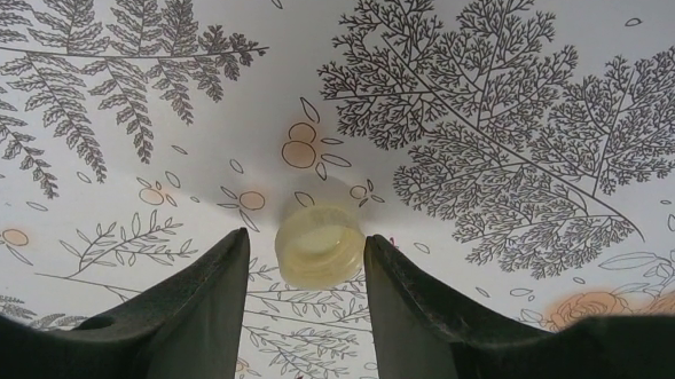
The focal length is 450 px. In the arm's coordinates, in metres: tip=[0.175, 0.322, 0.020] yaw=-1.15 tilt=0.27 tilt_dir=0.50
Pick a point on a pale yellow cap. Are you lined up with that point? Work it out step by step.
Pale yellow cap: pixel (320, 244)
Spot straight below the gripper: (305, 234)
Gap right in the image ≈ 0.005 m
Gap up in the image ≈ -0.003 m
Image right, in the arm's axes = (cos(yaw), sin(yaw)) = (cos(-1.15), sin(-1.15)) = (0.408, -0.913)
Image up, in the arm's axes = (-sin(yaw), cos(yaw)) = (0.913, 0.408)
Move = gap right · image right + gap up · image up = 0.005 · (0.408, -0.913) + (-0.003) · (0.913, 0.408) = (-0.001, -0.006) m
New position = tip + move = (0.175, 0.322) + (-0.001, -0.006) = (0.174, 0.316) m
Length of the move = √((-0.001)² + (-0.006)²) = 0.006 m
Lined up (within 0.02 m)? 0.006 < 0.02, so yes
